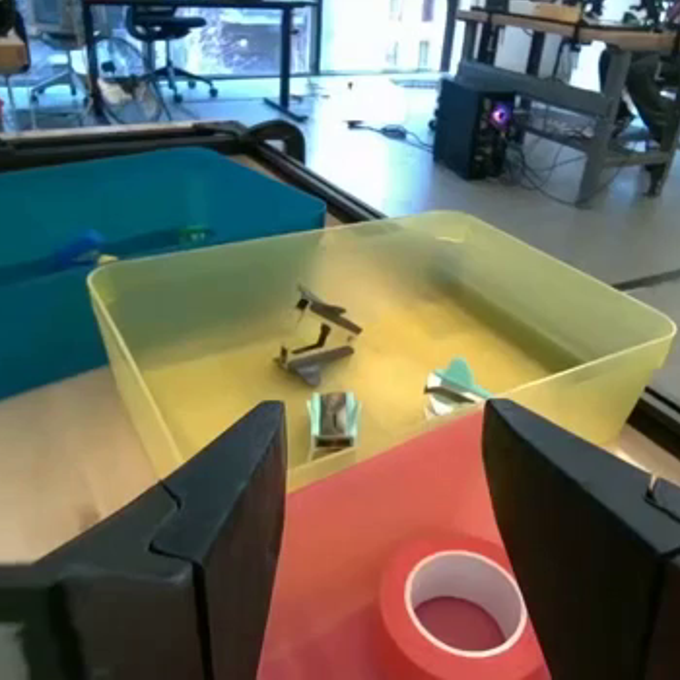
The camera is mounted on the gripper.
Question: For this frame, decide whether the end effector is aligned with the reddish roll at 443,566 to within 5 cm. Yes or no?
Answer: No

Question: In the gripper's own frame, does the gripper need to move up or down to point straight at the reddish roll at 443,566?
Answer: Down.

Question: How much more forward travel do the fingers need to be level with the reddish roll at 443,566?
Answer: Roughly 0.097 m.

